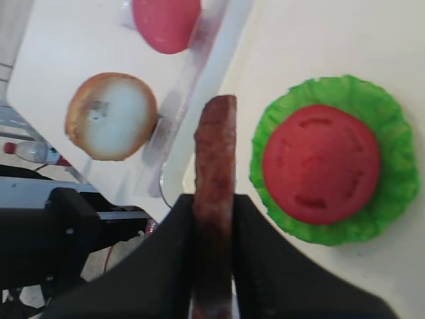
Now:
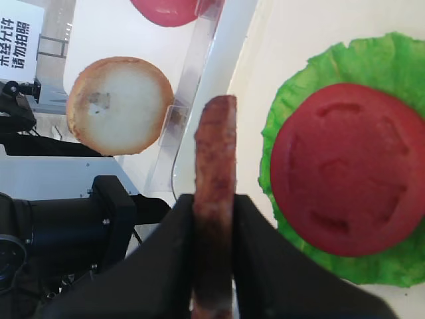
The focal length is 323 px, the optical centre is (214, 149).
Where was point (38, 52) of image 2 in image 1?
out of view
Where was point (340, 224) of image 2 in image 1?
[317, 202]
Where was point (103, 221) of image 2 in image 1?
[67, 231]
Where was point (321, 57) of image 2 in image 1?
[298, 87]
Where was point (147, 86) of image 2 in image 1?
[139, 100]
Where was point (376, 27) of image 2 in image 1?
[333, 71]
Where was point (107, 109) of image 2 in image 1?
[104, 117]
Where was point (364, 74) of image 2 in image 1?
[330, 100]
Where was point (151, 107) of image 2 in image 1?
[139, 119]
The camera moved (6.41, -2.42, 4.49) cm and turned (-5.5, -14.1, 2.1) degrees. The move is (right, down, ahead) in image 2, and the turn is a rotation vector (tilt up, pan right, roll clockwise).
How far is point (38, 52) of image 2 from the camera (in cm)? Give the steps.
In image 1: out of view, so can't triangulate
Depth by eye ≈ 277.7 cm
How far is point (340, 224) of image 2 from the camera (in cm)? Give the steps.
In image 1: (317, 202)
Lens distortion: small
Corrected for the turn = (317, 202) rotated by (5.5, 14.1, -2.1) degrees = (414, 169)
Disparity in x = 414 - 340 = 74 px
Pixels from centre = 414 - 214 = 200 px
Depth = (focal length * move right - pixels from centre * move ahead) / disparity = (323 * 6.41 - 200 * 4.49) / 74 = (2070.43 - 898) / 74 = 1172.43 / 74 = 15.8 cm
